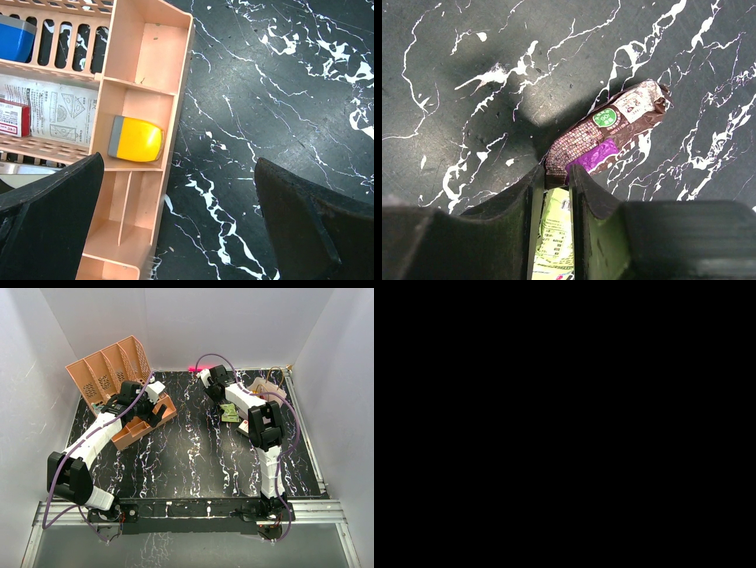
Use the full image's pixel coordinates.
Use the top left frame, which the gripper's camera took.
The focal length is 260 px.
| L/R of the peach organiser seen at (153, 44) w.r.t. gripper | left |
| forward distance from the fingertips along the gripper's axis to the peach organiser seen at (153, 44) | 7.5 inches |
